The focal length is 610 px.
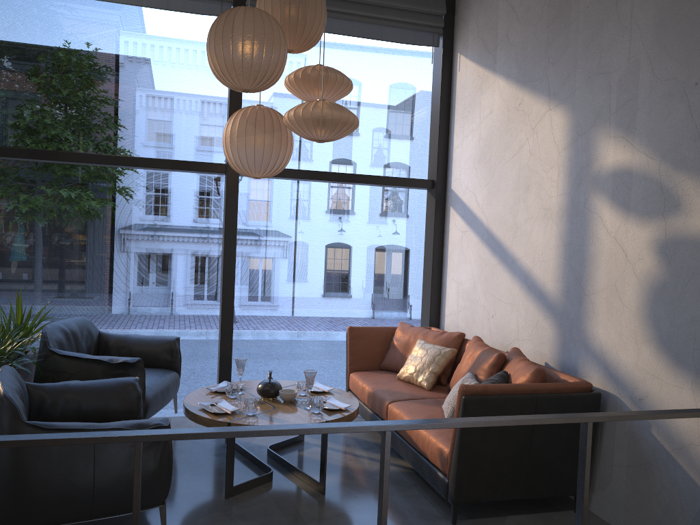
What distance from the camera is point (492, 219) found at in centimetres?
457

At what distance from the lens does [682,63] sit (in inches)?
113

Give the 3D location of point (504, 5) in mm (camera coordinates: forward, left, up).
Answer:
(4500, -1149, 1905)

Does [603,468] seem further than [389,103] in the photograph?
No

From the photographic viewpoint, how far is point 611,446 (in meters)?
3.25

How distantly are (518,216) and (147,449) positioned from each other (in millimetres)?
2807

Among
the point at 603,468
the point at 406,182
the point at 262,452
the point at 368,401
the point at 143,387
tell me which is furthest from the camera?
the point at 406,182

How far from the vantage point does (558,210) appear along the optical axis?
3.78 meters

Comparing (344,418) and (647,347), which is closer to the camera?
(647,347)

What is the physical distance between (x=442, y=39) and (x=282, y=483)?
389cm

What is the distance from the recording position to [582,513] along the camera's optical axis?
2176 mm

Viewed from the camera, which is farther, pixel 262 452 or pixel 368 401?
pixel 368 401

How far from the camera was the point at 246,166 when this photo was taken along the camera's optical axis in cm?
390

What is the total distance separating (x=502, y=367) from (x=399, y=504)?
1034 mm

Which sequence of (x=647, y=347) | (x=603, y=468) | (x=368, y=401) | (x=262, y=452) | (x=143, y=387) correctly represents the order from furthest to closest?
(x=368, y=401) → (x=262, y=452) → (x=143, y=387) → (x=603, y=468) → (x=647, y=347)

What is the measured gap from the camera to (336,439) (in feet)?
14.6

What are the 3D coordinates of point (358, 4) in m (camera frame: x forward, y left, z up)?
(5.09, -0.07, 2.17)

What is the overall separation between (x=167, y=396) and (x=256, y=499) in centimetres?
121

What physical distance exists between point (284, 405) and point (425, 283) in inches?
86.9

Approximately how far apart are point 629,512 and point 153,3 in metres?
4.69

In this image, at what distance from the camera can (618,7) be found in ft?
10.9

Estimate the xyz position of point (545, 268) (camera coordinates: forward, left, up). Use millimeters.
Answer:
(3889, -1252, -37)

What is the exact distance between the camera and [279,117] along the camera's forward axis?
12.9 feet
